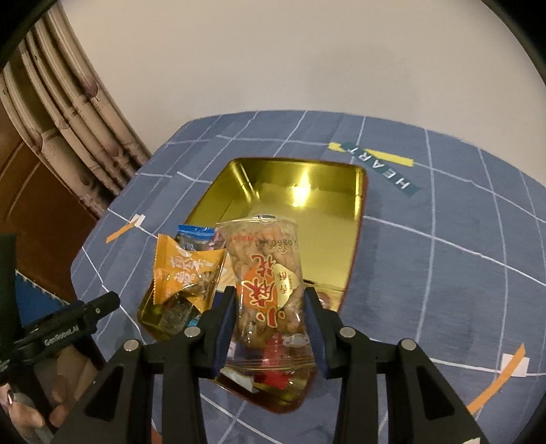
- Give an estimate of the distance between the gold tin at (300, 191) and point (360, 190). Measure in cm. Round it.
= 8
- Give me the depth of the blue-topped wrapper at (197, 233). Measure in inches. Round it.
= 8
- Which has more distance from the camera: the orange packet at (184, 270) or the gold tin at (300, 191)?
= gold tin
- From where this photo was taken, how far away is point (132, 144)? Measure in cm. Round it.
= 80
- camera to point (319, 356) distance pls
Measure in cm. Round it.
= 8
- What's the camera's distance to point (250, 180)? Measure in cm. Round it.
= 29
